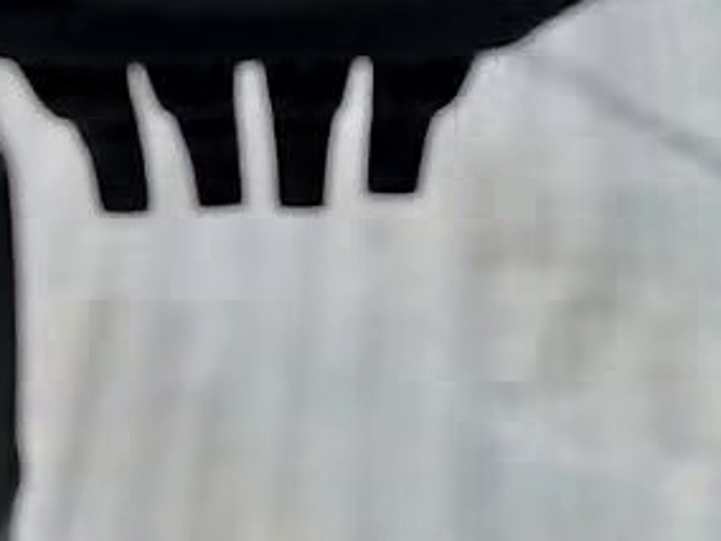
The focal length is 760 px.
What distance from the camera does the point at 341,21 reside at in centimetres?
6.8

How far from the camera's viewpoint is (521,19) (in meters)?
0.072

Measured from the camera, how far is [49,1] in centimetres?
6.0

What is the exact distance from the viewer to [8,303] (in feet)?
0.269

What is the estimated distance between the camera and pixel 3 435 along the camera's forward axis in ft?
0.281

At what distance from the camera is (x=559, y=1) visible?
6.7 cm
